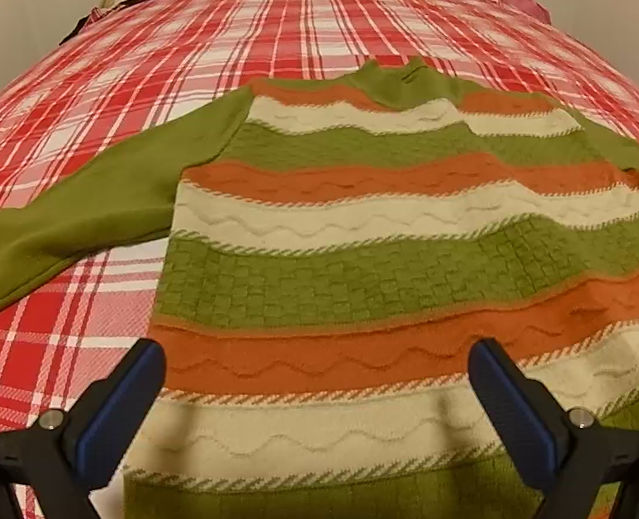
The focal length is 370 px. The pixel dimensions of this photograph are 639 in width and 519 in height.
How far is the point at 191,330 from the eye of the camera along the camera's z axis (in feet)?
0.533

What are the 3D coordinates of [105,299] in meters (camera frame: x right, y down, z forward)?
(-0.124, 0.025, 0.183)

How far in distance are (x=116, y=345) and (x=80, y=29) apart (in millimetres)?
1802

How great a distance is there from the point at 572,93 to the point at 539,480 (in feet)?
1.724

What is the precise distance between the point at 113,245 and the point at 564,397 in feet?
0.876

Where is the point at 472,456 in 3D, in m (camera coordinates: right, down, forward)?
(0.061, 0.080, 0.122)

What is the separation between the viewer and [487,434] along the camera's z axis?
0.415 feet

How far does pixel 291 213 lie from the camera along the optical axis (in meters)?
0.215

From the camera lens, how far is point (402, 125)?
11.00 inches

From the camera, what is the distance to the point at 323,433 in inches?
5.29

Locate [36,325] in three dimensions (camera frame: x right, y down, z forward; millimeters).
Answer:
(-170, 44, 168)

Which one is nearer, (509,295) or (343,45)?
(509,295)

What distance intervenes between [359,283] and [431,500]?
4.30 inches

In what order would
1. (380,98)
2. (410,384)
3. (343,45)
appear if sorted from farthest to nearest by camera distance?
1. (343,45)
2. (380,98)
3. (410,384)

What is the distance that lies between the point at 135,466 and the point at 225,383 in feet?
0.186

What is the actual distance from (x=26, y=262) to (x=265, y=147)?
192 millimetres

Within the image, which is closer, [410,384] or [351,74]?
[410,384]

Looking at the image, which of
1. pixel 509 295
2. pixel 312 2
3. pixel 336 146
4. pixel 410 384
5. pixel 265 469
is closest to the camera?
pixel 265 469

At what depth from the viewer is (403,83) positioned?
12.90 inches

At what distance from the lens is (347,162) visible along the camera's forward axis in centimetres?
24.7

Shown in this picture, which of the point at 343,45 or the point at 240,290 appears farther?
the point at 343,45

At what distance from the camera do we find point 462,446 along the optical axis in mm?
125

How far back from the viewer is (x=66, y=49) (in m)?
0.637
